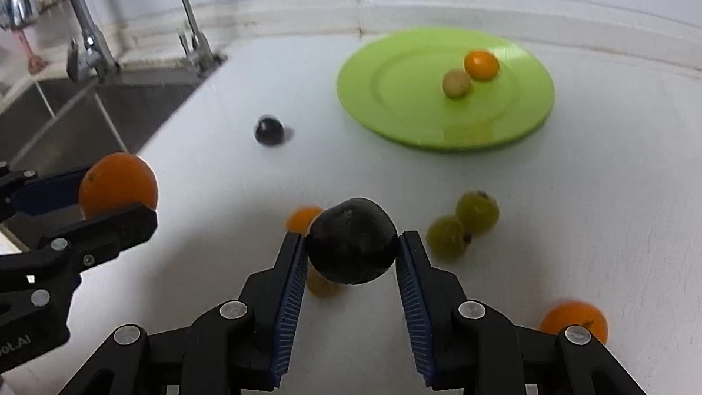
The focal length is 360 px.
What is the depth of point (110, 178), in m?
0.127
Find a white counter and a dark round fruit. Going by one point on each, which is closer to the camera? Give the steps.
White counter: pixel (640, 210), depth ≈ 21.5 cm
Dark round fruit: pixel (352, 240), depth ≈ 10.7 cm
Comparison: 10.7 < 21.5
Closer to the camera: dark round fruit
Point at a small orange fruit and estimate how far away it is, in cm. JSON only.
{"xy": [481, 65], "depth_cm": 34.4}
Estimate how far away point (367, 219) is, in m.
0.110
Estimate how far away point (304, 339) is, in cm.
19.0
